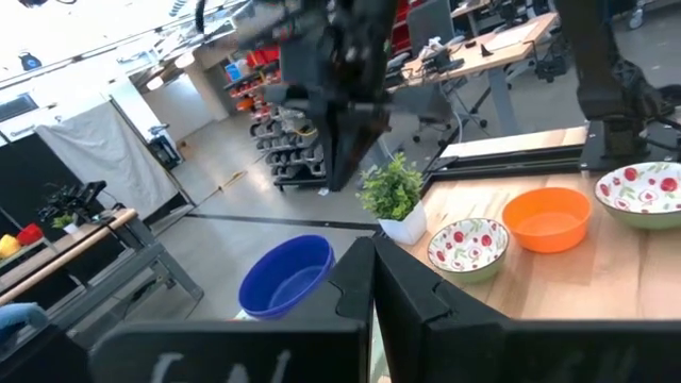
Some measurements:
Query: With pixel columns counted from the left edge, is the centre column minus the patterned bowl at (466, 248)'s column negative or positive?
Result: negative
Query: Would the horizontal pixel coordinate of the centre be larger than that of the patterned bowl at (466, 248)?
Result: no
